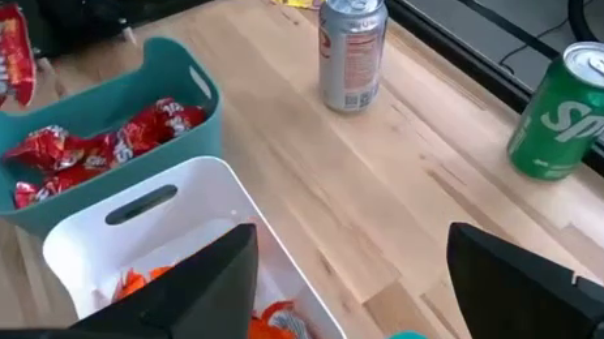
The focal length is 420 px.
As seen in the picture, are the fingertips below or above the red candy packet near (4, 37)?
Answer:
below
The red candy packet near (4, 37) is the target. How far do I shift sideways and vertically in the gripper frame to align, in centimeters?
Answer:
23.6cm left, 3.9cm up
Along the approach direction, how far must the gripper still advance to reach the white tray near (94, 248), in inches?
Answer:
approx. 7.2in
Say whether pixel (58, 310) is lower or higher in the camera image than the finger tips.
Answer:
lower
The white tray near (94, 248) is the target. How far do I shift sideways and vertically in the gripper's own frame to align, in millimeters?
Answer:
182mm left, 114mm down
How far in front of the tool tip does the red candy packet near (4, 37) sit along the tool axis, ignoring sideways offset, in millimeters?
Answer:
approx. 217mm
